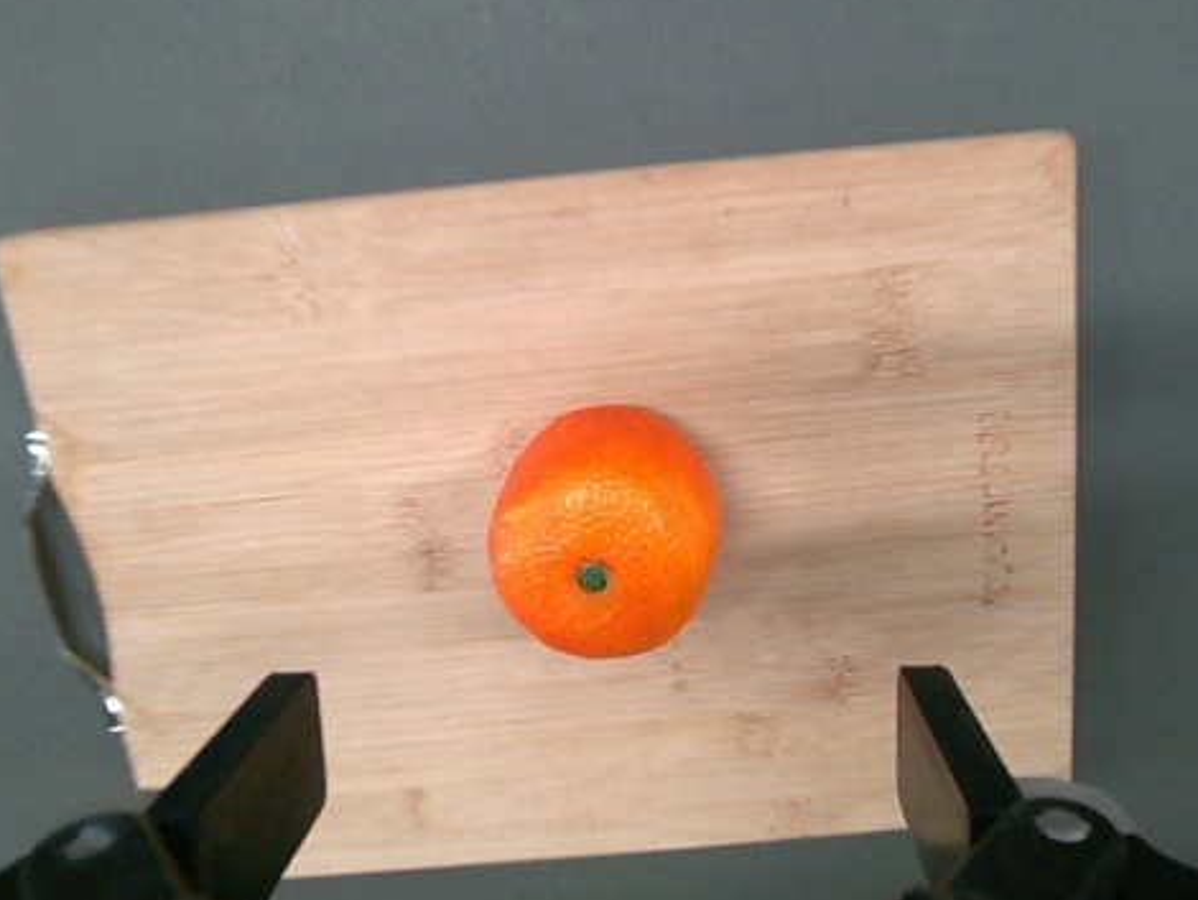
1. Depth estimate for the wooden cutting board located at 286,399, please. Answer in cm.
31.4 centimetres
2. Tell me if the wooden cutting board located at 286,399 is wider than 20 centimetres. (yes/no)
yes
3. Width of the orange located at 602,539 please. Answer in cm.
6.5 centimetres
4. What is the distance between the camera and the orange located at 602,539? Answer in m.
0.267 metres
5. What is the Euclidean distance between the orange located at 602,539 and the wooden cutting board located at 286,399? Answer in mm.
120 millimetres
